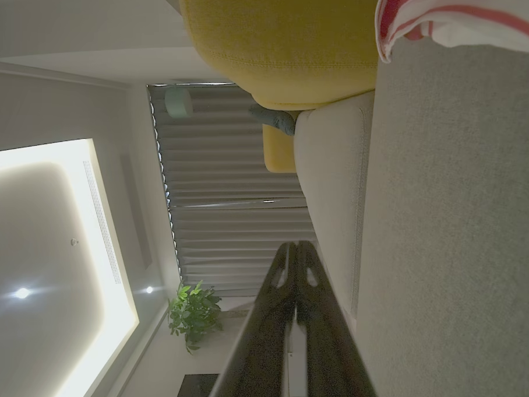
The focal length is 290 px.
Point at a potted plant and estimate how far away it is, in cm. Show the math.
Location: (191, 312)
Edge pixels: (177, 291), (210, 333)
Apparent size = sqrt((210 - 177)^2 + (333 - 291)^2) = 53 px
Actual size ≈ 68.6 cm
Distance from the camera = focal length * actual size / apparent size = 290 * 68.6 / 53 = 375.4 cm
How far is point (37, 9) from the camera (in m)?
1.502
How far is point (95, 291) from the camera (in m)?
2.959
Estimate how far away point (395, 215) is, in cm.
28.3
